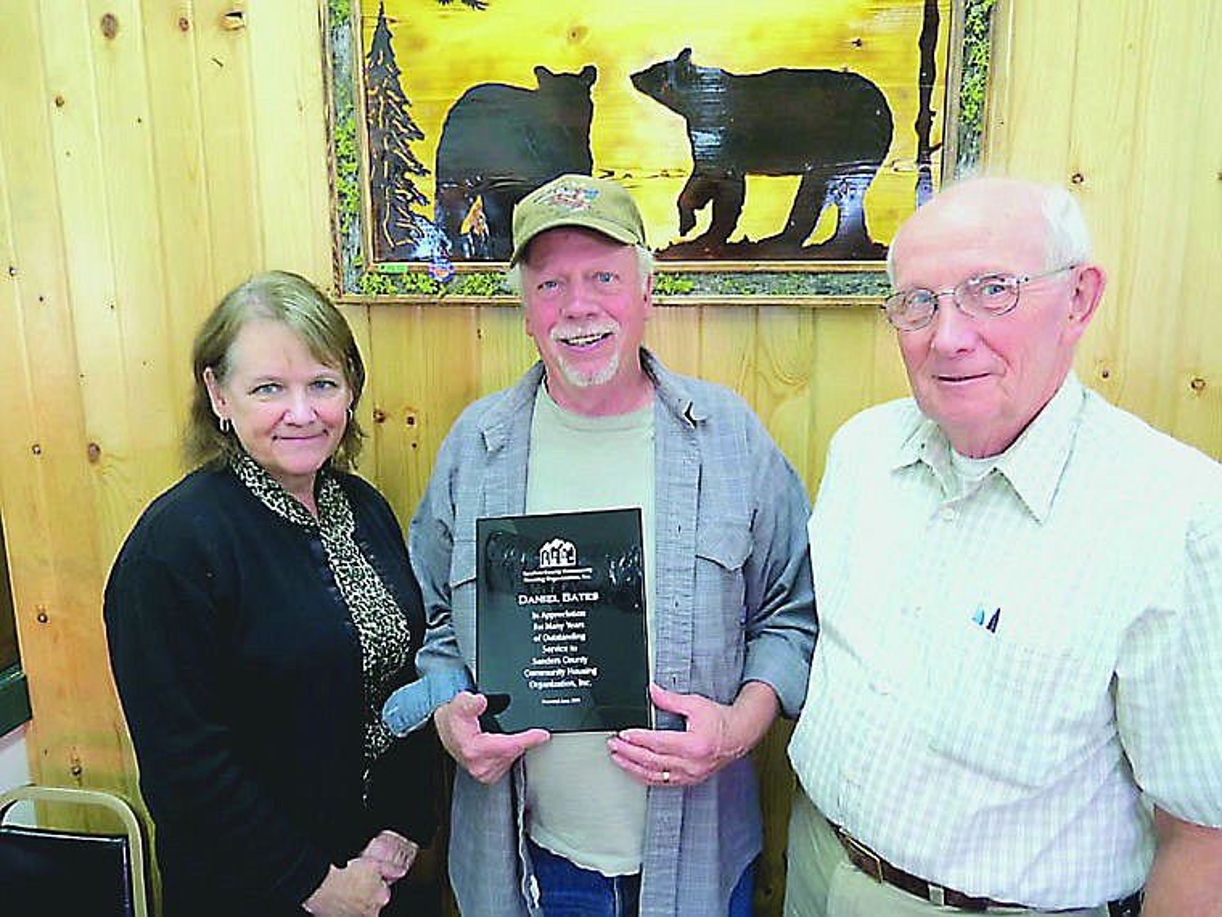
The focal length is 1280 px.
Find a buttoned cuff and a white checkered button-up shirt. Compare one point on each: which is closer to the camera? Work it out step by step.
Buttoned cuff: pixel (423, 699), depth ~ 152.0 cm
White checkered button-up shirt: pixel (1016, 652), depth ~ 123.6 cm
Comparison: 123.6 < 152.0
Closer: white checkered button-up shirt
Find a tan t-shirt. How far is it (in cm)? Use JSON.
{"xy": [584, 761], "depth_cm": 150.4}
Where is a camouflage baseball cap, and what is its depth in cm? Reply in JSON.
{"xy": [578, 211], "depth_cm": 145.7}
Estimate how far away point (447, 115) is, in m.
1.73
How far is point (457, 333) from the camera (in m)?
1.82
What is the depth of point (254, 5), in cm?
175.5
